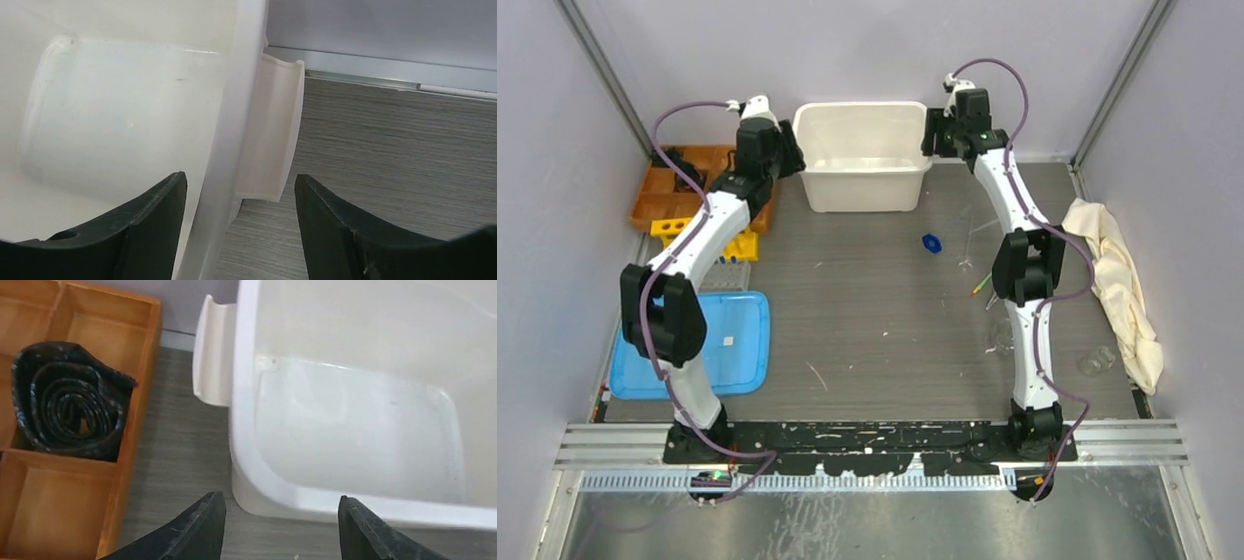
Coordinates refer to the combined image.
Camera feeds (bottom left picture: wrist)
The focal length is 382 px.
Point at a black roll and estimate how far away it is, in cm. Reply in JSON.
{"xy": [67, 399], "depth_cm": 33.2}
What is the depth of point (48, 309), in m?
0.381
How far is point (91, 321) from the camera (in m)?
0.389
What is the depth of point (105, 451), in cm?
31.2
